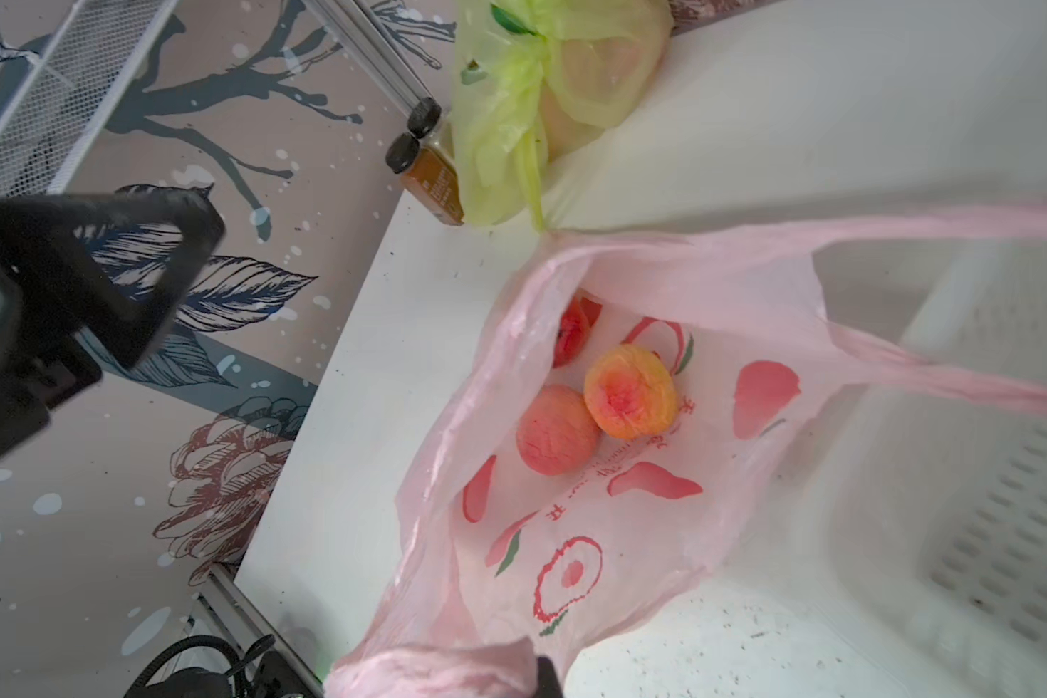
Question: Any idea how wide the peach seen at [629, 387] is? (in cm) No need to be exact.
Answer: about 6 cm

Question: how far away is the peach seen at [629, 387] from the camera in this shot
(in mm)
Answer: about 344 mm

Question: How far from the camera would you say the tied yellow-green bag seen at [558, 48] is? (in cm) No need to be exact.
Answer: about 37 cm

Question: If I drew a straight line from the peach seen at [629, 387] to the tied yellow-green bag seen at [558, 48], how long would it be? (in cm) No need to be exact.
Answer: about 25 cm

